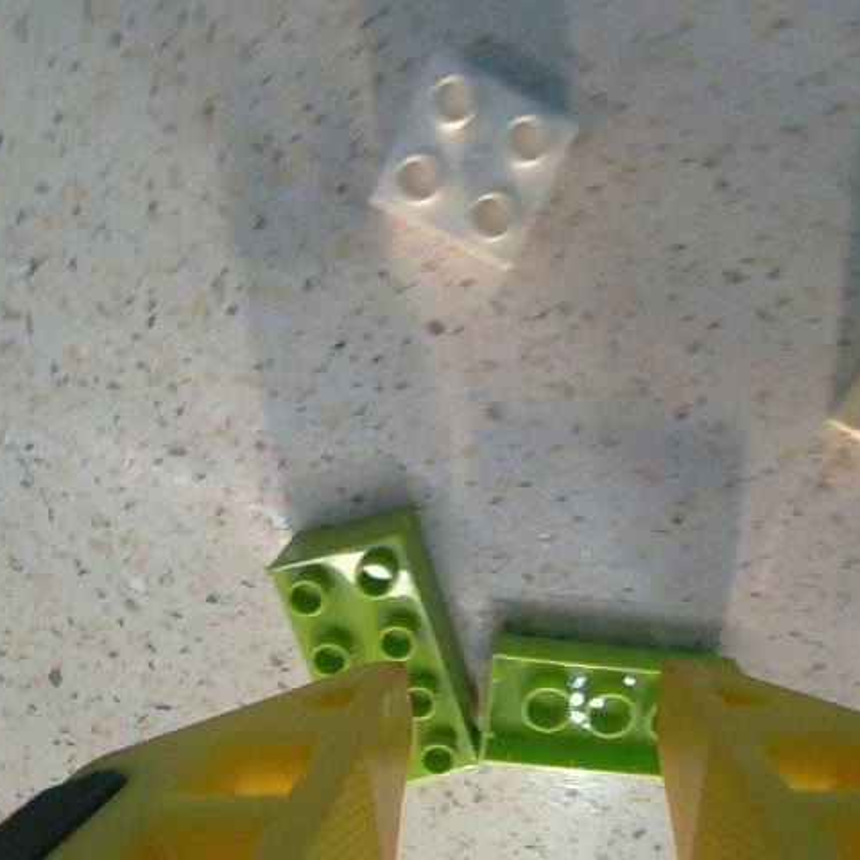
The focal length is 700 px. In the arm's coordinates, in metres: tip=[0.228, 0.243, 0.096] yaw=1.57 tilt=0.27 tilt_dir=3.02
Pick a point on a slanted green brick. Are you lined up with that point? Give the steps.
Slanted green brick: at (375, 629)
Where the gripper would land: (520, 511)
Error right in the image ≈ -0.034 m
Error up in the image ≈ -0.022 m
Image right, in the arm's axes = (cos(yaw), sin(yaw)) = (cos(1.57), sin(1.57)) = (0.001, 1.000)
Image up, in the arm's axes = (-sin(yaw), cos(yaw)) = (-1.000, 0.001)
Move = error right * image right + error up * image up = -0.034 * (0.001, 1.000) + (-0.022) * (-1.000, 0.001) = (0.022, -0.034) m
Goal = tip + move = (0.228, 0.243) + (0.022, -0.034) = (0.250, 0.209) m
Length of the move = sqrt(0.022^2 + (-0.034)^2) = 0.040 m
Lined up (within 0.02 m)? 0.040 >= 0.02, so no
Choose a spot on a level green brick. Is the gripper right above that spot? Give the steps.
Level green brick: at (576, 703)
Where the gripper would land: (520, 511)
Error right in the image ≈ 0.014 m
Error up in the image ≈ -0.048 m
Image right, in the arm's axes = (cos(yaw), sin(yaw)) = (cos(1.57), sin(1.57)) = (0.001, 1.000)
Image up, in the arm's axes = (-sin(yaw), cos(yaw)) = (-1.000, 0.001)
Move = error right * image right + error up * image up = 0.014 * (0.001, 1.000) + (-0.048) * (-1.000, 0.001) = (0.048, 0.014) m
Goal = tip + move = (0.228, 0.243) + (0.048, 0.014) = (0.276, 0.257) m
Length of the move = sqrt(0.048^2 + 0.014^2) = 0.050 m
Lined up (within 0.02 m)? 0.050 >= 0.02, so no
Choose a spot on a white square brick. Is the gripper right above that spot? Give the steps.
White square brick: at (472, 154)
Where the gripper would land: (520, 511)
Error right in the image ≈ -0.009 m
Error up in the image ≈ 0.080 m
Image right, in the arm's axes = (cos(yaw), sin(yaw)) = (cos(1.57), sin(1.57)) = (0.001, 1.000)
Image up, in the arm's axes = (-sin(yaw), cos(yaw)) = (-1.000, 0.001)
Move = error right * image right + error up * image up = -0.009 * (0.001, 1.000) + 0.080 * (-1.000, 0.001) = (-0.080, -0.009) m
Goal = tip + move = (0.228, 0.243) + (-0.080, -0.009) = (0.148, 0.234) m
Length of the move = sqrt((-0.080)^2 + (-0.009)^2) = 0.081 m
Lined up (within 0.02 m)? 0.081 >= 0.02, so no
